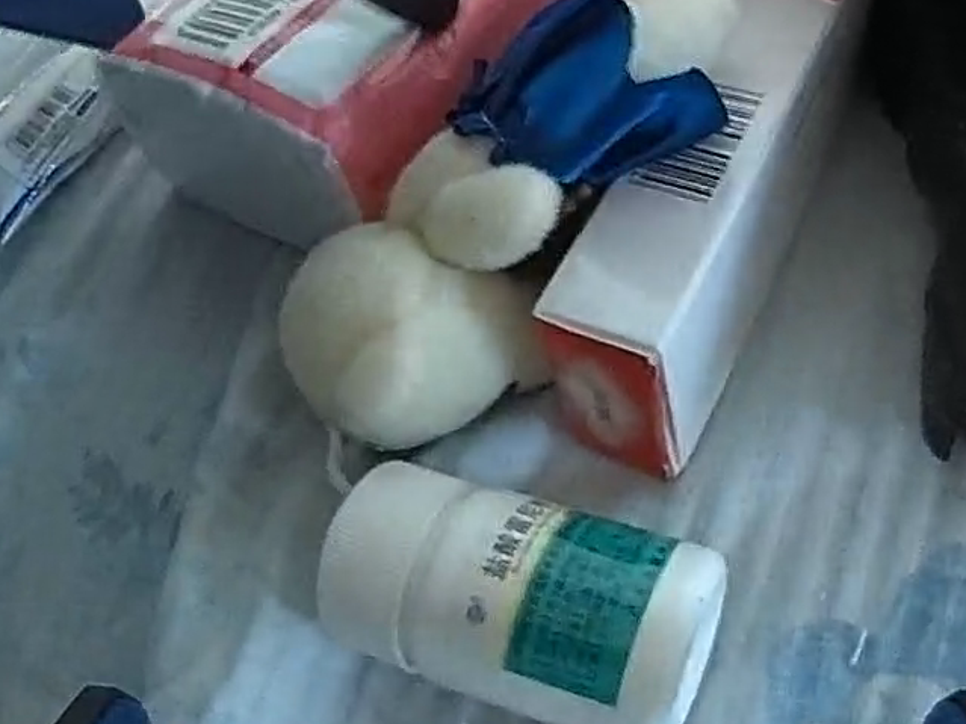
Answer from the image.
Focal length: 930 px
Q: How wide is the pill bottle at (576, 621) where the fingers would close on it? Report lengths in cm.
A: 3.2 cm
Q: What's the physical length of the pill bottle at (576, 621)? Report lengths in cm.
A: 6.3 cm
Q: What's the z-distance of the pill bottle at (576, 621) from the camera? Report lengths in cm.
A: 13.1 cm
